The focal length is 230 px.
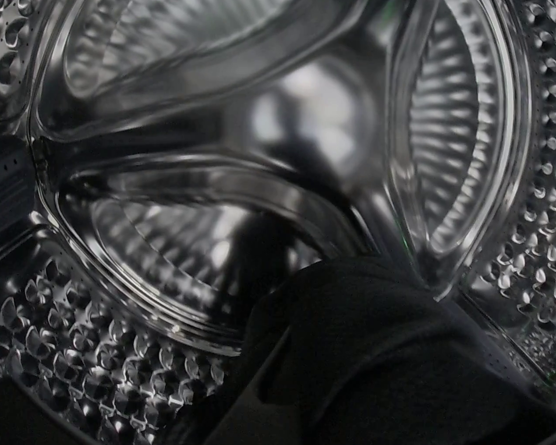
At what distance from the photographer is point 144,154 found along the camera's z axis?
0.510 ft

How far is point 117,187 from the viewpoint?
172 mm

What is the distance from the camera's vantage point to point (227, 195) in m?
0.171

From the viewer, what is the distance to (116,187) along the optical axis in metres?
0.172

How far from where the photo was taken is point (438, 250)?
0.682 ft

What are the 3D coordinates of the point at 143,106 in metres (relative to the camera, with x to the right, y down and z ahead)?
(-0.097, -0.077, 0.138)

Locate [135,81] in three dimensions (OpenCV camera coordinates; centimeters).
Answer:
(-10.7, -9.7, 13.4)

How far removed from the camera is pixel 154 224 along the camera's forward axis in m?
0.186

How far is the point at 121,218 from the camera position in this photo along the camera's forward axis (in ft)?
0.616

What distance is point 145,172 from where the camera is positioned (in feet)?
0.532

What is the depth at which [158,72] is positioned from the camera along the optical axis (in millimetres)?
129

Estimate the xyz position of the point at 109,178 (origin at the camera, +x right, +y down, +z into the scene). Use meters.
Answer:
(-0.142, -0.033, 0.169)
